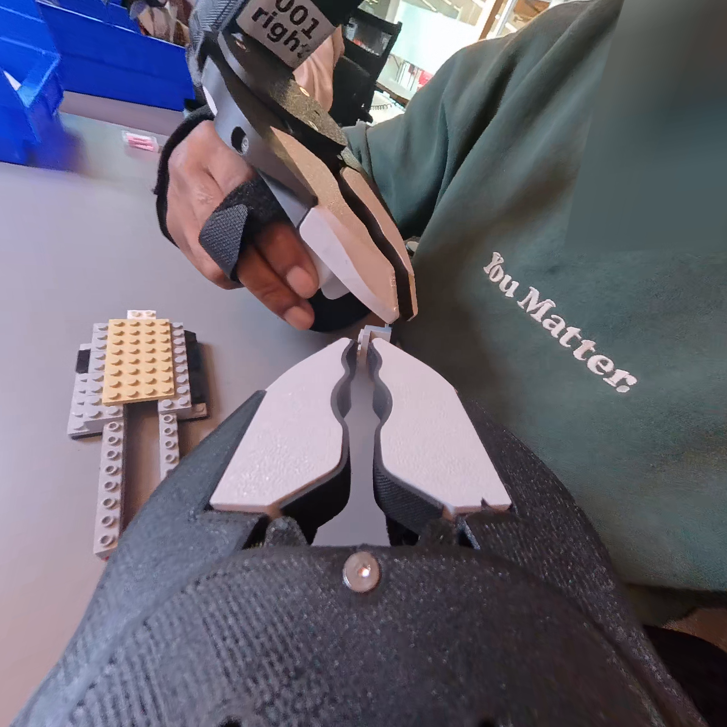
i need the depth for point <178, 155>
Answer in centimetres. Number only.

14.8

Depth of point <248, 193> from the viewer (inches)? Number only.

4.8

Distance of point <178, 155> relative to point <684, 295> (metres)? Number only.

0.260

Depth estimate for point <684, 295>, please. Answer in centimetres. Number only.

15.4

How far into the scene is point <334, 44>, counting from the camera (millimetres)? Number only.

713

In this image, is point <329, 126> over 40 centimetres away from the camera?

Nope.

